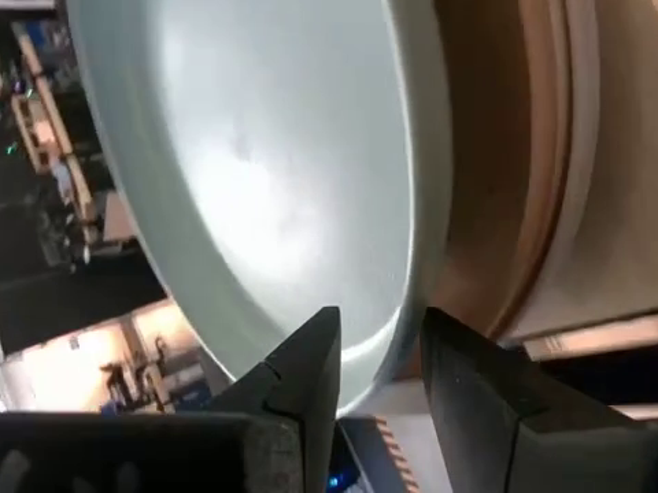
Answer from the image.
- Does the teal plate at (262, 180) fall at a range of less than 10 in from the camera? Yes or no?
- yes
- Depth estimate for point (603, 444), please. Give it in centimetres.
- Around 4.2 cm.
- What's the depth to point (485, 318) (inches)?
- Estimated at 4.5 in.
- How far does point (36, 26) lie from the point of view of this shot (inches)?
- Close to 131.6 in.
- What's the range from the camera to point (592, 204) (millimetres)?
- About 94 mm from the camera.
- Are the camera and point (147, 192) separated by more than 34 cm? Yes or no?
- no
